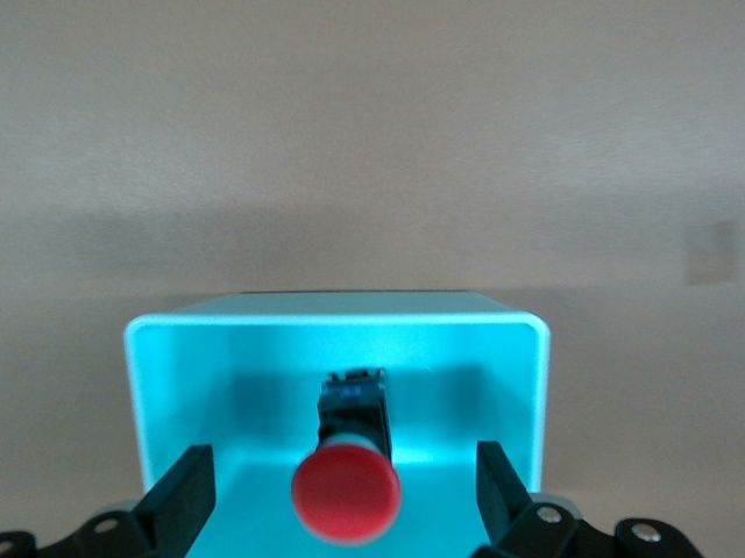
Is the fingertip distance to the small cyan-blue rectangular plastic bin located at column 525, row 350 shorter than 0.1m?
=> Yes
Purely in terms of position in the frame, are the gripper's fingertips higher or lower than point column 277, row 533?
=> Higher
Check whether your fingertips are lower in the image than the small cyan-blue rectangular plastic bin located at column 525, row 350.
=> Yes
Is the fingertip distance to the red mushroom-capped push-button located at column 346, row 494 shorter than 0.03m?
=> Yes
